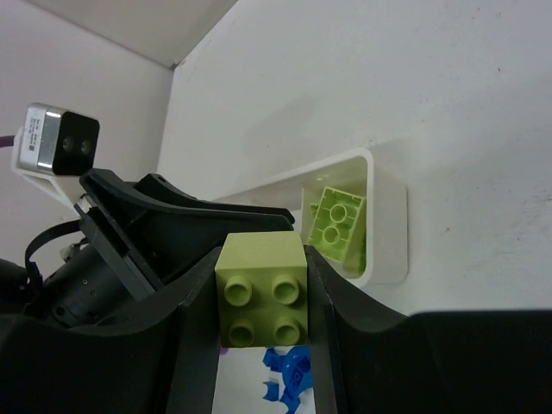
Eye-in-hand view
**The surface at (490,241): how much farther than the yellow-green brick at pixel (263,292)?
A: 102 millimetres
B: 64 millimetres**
A

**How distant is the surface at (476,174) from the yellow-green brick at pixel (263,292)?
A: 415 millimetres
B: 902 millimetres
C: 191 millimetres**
C

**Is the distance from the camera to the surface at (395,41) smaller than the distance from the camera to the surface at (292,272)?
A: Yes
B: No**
B

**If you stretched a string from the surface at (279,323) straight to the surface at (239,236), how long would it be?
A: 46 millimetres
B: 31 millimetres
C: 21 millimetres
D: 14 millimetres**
A

